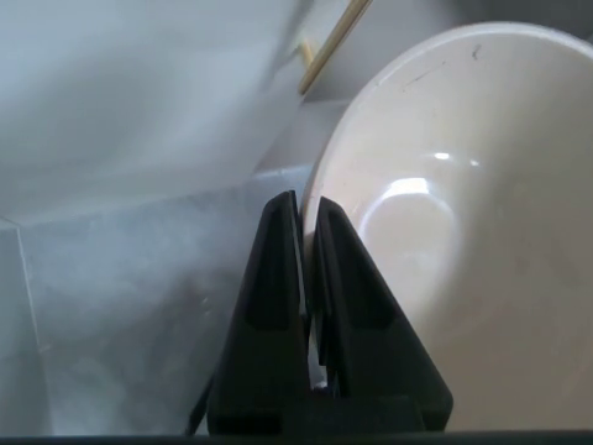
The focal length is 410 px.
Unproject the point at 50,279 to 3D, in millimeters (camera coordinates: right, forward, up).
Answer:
(-474, 746, -111)

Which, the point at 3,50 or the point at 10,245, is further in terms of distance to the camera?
the point at 10,245

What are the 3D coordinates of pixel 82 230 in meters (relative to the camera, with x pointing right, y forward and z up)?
(-0.418, 0.764, -0.016)

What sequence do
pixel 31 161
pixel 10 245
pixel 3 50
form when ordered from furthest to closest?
pixel 10 245 → pixel 31 161 → pixel 3 50

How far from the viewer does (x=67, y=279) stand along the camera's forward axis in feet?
2.48

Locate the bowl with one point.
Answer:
(486, 235)

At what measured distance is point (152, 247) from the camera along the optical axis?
0.81 metres

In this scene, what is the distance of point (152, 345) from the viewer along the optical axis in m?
0.82

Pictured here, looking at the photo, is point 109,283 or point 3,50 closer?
point 3,50

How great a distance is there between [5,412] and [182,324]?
0.34m

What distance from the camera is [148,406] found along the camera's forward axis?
2.695ft

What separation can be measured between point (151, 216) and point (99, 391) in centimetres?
36.7

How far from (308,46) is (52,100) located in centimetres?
21.0

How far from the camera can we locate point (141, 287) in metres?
0.81

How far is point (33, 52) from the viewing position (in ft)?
0.81

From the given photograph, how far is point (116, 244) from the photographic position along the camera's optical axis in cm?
78.9

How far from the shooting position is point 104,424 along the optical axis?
31.29 inches

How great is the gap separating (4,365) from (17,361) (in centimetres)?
5.8
